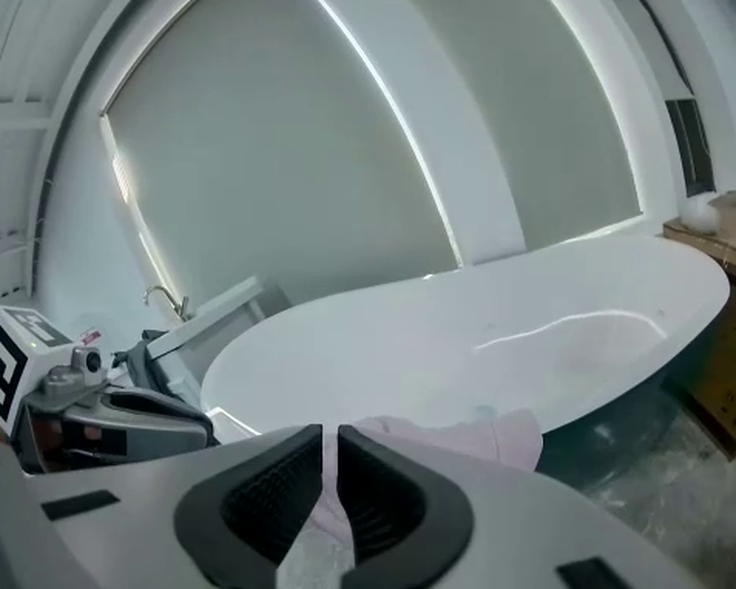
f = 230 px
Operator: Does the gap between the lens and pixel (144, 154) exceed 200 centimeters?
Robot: nope
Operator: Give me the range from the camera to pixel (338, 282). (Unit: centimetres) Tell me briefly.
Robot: It's about 105.3 centimeters away.
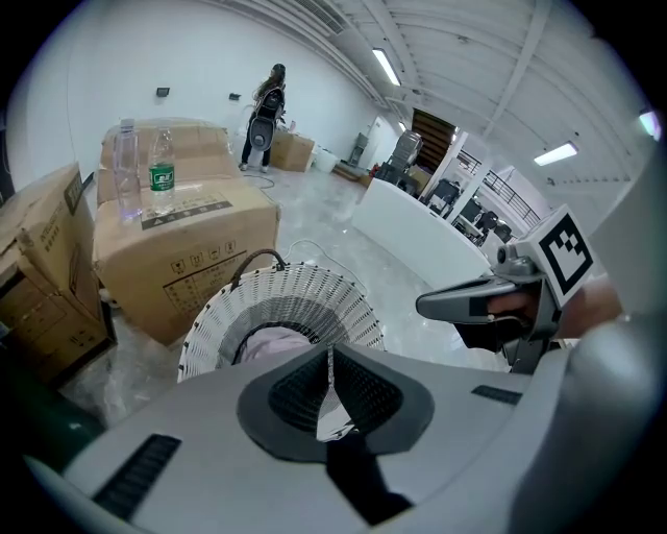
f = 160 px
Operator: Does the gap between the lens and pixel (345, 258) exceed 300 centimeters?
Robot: nope
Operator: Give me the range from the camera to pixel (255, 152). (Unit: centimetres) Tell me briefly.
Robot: It's about 199.5 centimeters away.
